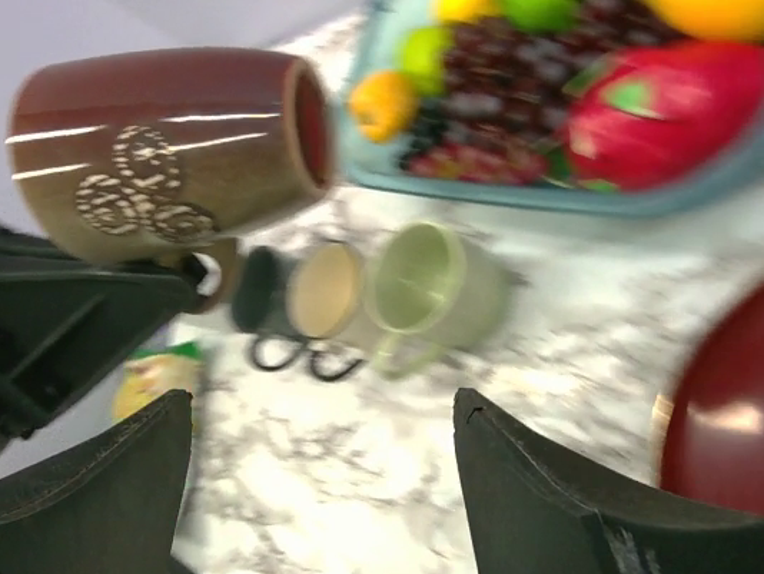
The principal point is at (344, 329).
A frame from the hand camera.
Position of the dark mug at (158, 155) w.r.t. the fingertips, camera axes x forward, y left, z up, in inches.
(0.5, 1.9, 2.7)
